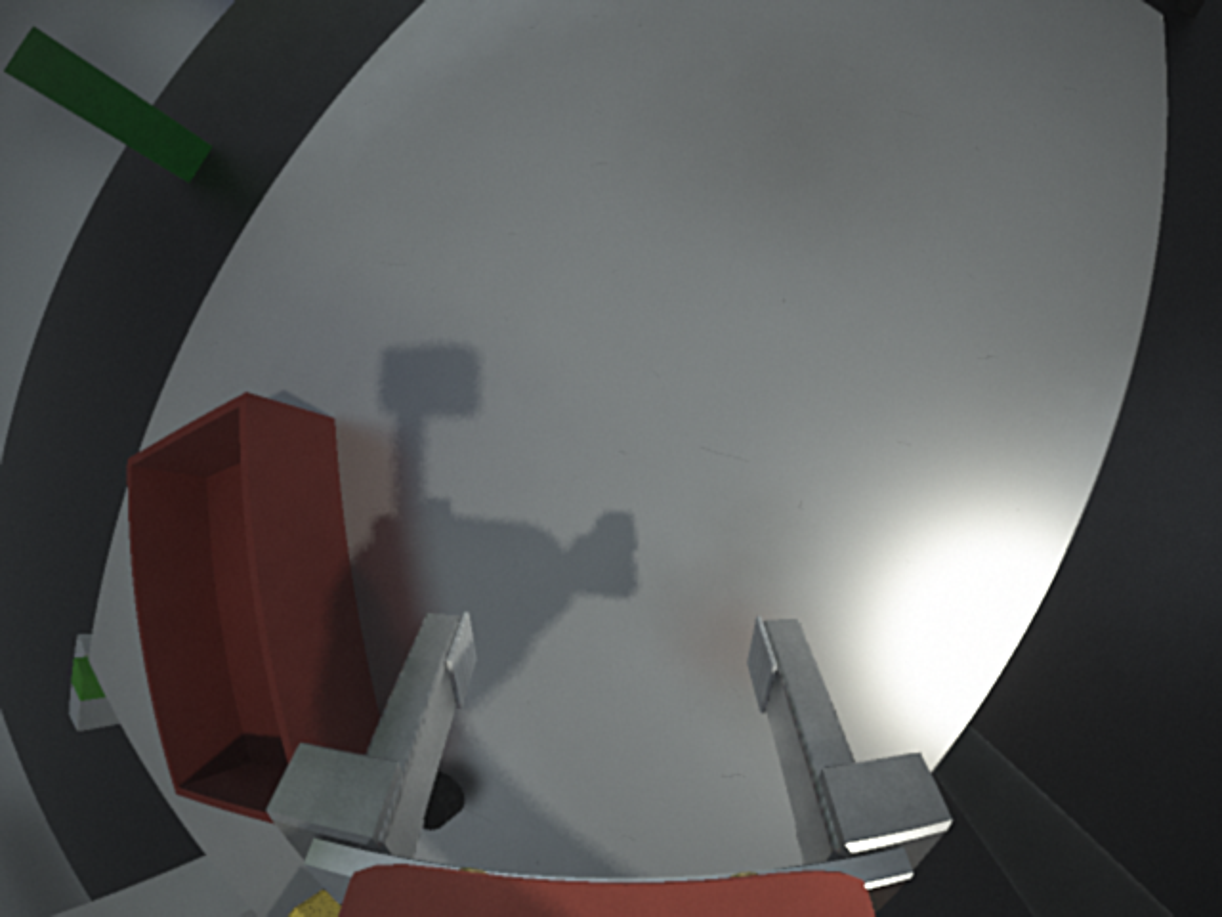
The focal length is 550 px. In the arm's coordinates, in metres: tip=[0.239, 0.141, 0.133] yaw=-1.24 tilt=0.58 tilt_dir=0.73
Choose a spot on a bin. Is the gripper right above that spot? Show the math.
Bin: at (216, 600)
Spot straight below the gripper: (676, 592)
Offset right in the picture ~ -0.299 m
Offset up in the picture ~ -0.035 m
Picture right, in the arm's axes = (cos(yaw), sin(yaw)) = (cos(-1.24), sin(-1.24)) = (0.325, -0.946)
Picture up, in the arm's axes = (-sin(yaw), cos(yaw)) = (0.946, 0.325)
Move = offset right * picture right + offset up * picture up = -0.299 * (0.325, -0.946) + (-0.035) * (0.946, 0.325) = (-0.130, 0.271) m
New position = tip + move = (0.239, 0.141) + (-0.130, 0.271) = (0.109, 0.412) m
Length of the move = sqrt((-0.130)**2 + 0.271**2) = 0.301 m
Lined up (within 0.02 m)? 0.301 >= 0.02, so no
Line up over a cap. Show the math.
Cap: at (443, 801)
Spot straight below the gripper: (676, 592)
Offset right in the picture ~ -0.106 m
Offset up in the picture ~ -0.111 m
Picture right, in the arm's axes = (cos(yaw), sin(yaw)) = (cos(-1.24), sin(-1.24)) = (0.325, -0.946)
Picture up, in the arm's axes = (-sin(yaw), cos(yaw)) = (0.946, 0.325)
Move = offset right * picture right + offset up * picture up = -0.106 * (0.325, -0.946) + (-0.111) * (0.946, 0.325) = (-0.139, 0.064) m
New position = tip + move = (0.239, 0.141) + (-0.139, 0.064) = (0.100, 0.205) m
Length of the move = sqrt((-0.139)**2 + 0.064**2) = 0.153 m
Lined up to begin with (within 0.02 m)? 0.153 >= 0.02, so no
